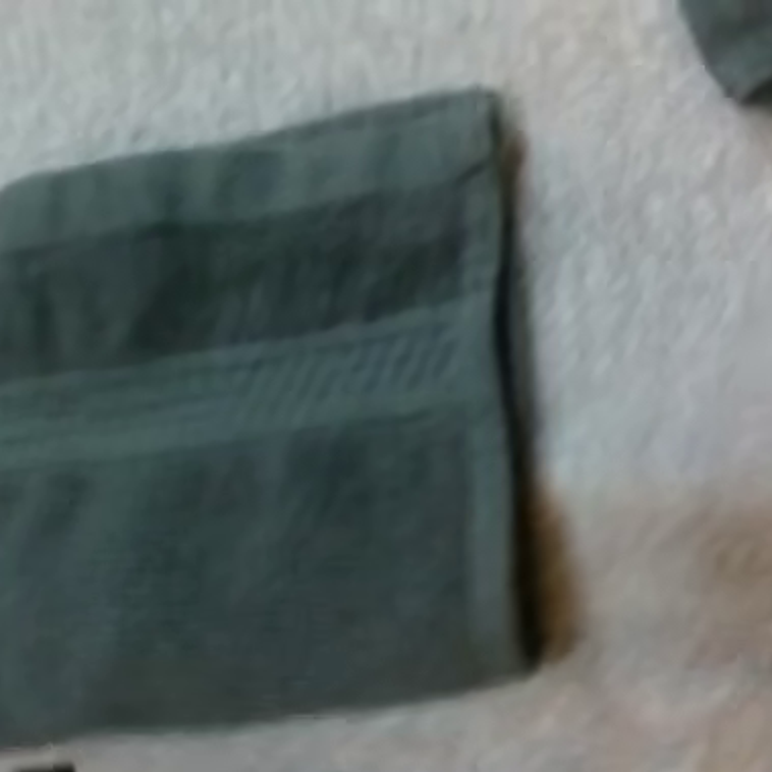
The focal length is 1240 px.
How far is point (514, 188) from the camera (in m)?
0.281
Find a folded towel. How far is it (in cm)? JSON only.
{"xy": [143, 528], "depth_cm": 31.0}
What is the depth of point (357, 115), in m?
0.298
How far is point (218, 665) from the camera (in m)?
0.301
